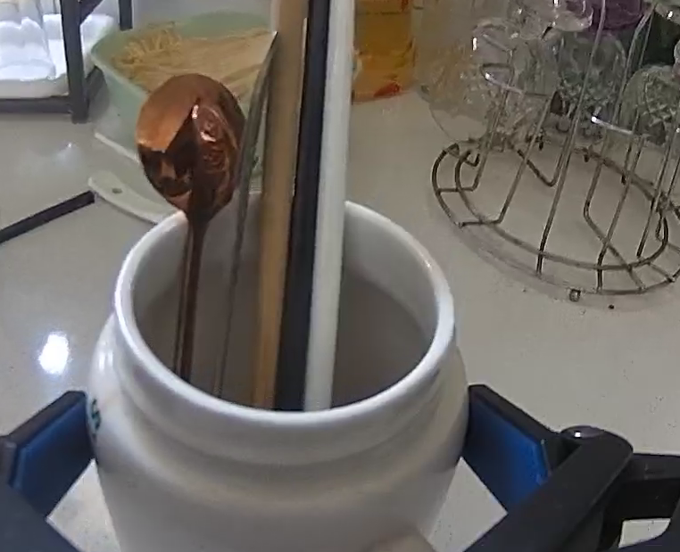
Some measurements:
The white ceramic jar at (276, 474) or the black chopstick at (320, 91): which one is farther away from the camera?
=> The black chopstick.
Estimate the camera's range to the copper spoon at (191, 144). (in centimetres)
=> 12cm.
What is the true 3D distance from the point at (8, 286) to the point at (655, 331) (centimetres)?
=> 34cm.
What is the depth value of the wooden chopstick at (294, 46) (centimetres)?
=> 13cm.
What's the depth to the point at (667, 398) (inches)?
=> 11in.
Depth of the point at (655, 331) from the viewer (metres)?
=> 0.33m.
